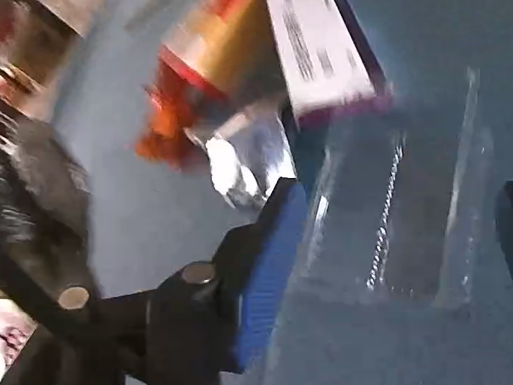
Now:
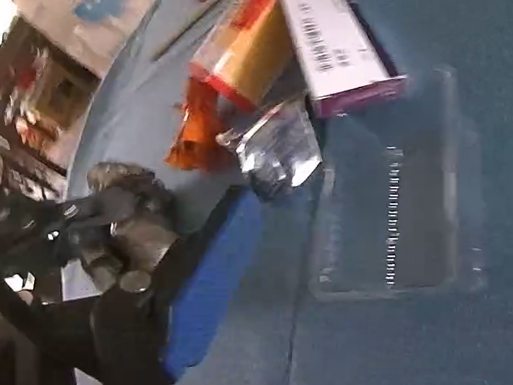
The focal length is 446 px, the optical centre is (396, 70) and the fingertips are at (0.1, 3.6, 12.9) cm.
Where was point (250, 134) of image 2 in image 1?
[220, 133]
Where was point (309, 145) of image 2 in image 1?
[281, 150]
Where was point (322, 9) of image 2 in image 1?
out of view
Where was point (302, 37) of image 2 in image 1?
[282, 27]
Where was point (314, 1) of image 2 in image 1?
out of view
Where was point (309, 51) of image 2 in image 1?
[288, 44]
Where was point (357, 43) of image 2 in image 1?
[339, 39]
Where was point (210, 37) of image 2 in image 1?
[182, 18]
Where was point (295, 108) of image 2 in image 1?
[271, 109]
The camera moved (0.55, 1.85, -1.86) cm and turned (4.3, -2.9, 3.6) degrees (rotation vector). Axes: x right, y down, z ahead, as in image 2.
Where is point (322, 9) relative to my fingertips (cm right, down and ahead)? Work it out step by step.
Same point in image 1: out of view, so can't triangulate
Depth by eye ~ 24.5 cm
Right of the camera = (x - centre x) * depth / focal length = (322 - 396) * 24.5 / 446 = -4.1 cm
Down from the camera = (y - centre y) * depth / focal length = (9 - 70) * 24.5 / 446 = -3.4 cm
Offset = (right, down, depth) - fingertips = (-4.1, -3.4, 24.5) - (0.1, 3.6, 12.9) = (-4.2, -7.0, 11.6) cm
Would the fingertips close on that exact spot? no
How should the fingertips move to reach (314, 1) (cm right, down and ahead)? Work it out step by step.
Same point in image 1: out of view, so can't triangulate
Depth by eye ~ 24.9 cm
Right of the camera = (x - centre x) * depth / focal length = (314 - 396) * 24.9 / 446 = -4.6 cm
Down from the camera = (y - centre y) * depth / focal length = (1 - 70) * 24.9 / 446 = -3.9 cm
Offset = (right, down, depth) - fingertips = (-4.6, -3.9, 24.9) - (0.1, 3.6, 12.9) = (-4.7, -7.5, 12.0) cm
Would the fingertips close on that exact spot? no
